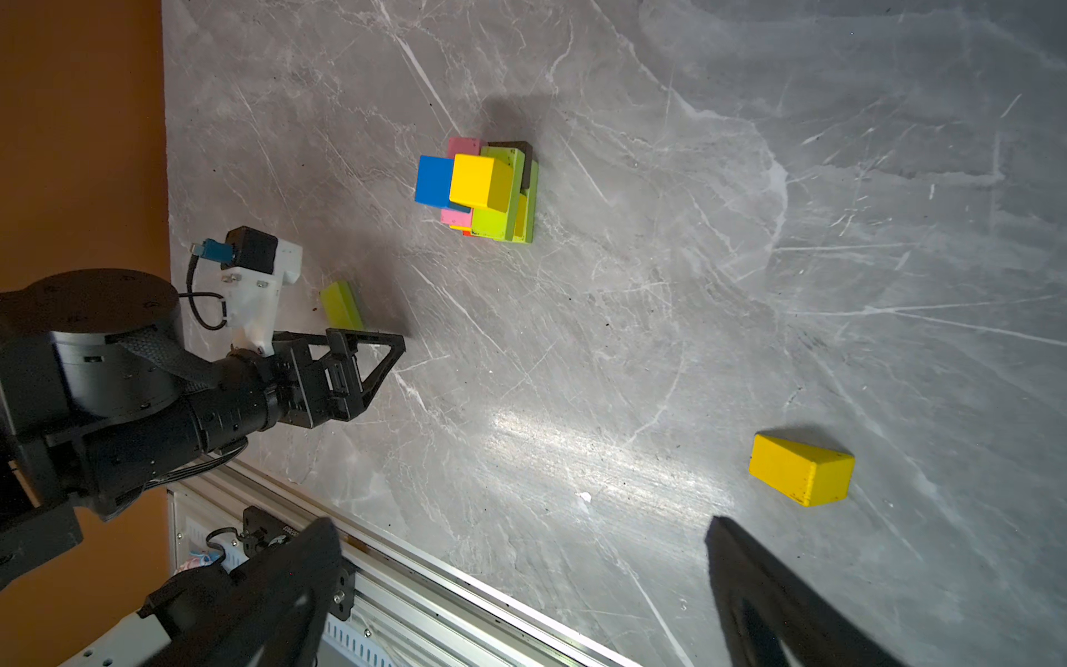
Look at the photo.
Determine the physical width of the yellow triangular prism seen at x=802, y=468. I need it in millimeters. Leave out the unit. 34
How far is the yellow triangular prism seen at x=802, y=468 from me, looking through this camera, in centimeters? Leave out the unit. 23.0
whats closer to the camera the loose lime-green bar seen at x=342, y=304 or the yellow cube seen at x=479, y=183 yellow cube
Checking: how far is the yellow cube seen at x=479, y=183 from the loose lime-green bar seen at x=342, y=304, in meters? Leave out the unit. 0.226
